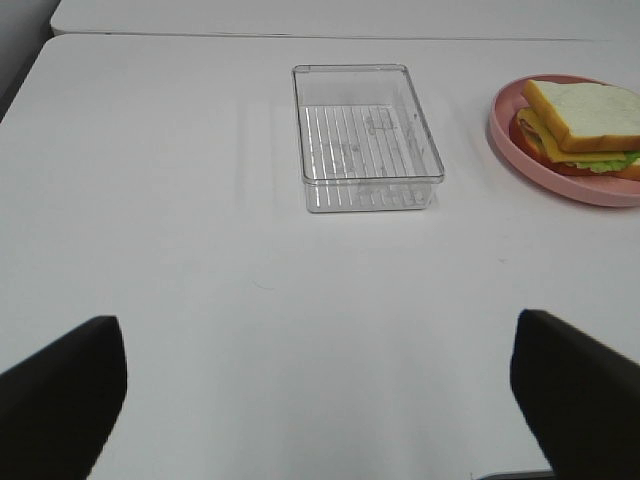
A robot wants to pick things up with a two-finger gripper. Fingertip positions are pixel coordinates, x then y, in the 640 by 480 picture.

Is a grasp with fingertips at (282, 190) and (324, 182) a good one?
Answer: Yes

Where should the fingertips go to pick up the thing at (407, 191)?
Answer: [[395, 142], [437, 137]]

